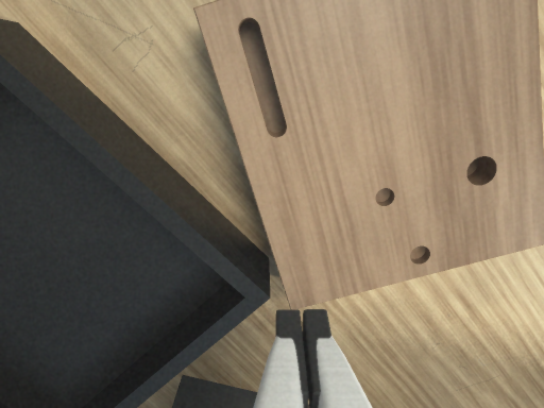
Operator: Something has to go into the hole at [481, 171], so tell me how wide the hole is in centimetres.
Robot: 1.3
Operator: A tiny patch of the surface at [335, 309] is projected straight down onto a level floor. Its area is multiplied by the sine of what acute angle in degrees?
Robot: 90
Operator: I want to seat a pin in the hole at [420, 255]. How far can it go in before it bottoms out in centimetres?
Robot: 0.5
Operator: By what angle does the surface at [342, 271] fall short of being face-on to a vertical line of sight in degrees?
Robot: 0
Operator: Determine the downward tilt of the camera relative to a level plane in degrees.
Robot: 71
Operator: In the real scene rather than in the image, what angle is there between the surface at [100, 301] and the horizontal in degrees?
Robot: 0
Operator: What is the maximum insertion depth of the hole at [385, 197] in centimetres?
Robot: 0.6
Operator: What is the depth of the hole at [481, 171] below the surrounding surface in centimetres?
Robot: 1.4
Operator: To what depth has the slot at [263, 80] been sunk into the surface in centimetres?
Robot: 1.3
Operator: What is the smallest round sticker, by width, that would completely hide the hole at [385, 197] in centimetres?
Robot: 0.8
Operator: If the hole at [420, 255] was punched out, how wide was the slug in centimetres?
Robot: 0.9
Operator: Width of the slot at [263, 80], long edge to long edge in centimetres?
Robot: 0.8
